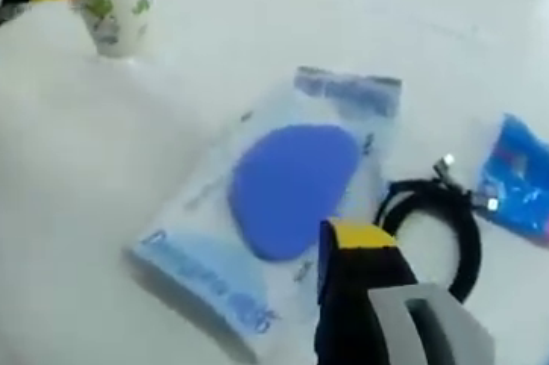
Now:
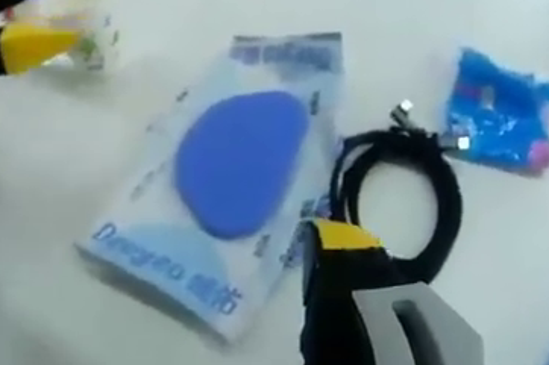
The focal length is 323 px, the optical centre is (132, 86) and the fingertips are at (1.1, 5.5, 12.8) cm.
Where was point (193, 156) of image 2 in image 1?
[250, 176]
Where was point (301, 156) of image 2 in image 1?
[348, 193]
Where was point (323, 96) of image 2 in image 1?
[377, 138]
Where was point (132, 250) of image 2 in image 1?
[181, 260]
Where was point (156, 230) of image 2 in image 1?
[206, 244]
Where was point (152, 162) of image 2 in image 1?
[210, 176]
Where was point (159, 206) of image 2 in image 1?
[211, 220]
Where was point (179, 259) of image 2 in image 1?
[224, 275]
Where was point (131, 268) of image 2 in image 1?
[179, 278]
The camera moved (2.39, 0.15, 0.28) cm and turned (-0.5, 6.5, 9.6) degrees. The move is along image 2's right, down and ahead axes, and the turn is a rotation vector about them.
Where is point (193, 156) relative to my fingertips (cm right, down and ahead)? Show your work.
Same point in image 1: (250, 176)
Lens distortion: too large to triangulate
Estimated depth ≈ 19.6 cm
Right of the camera ≈ 3.8 cm
Down from the camera ≈ 4.4 cm
Offset = (right, down, depth) − fingertips = (3.8, 4.4, 19.6) − (1.1, 5.5, 12.8) = (2.7, -1.1, 6.8) cm
Is that point where the fingertips would close? no
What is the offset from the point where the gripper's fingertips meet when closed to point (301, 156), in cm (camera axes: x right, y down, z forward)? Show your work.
Same point in image 1: (348, 193)
Lens distortion: too large to triangulate
Estimated depth ≈ 17.1 cm
Right of the camera ≈ 10.1 cm
Down from the camera ≈ 4.2 cm
Offset = (right, down, depth) − fingertips = (10.1, 4.2, 17.1) − (1.1, 5.5, 12.8) = (9.0, -1.3, 4.3) cm
Is that point where the fingertips would close? no
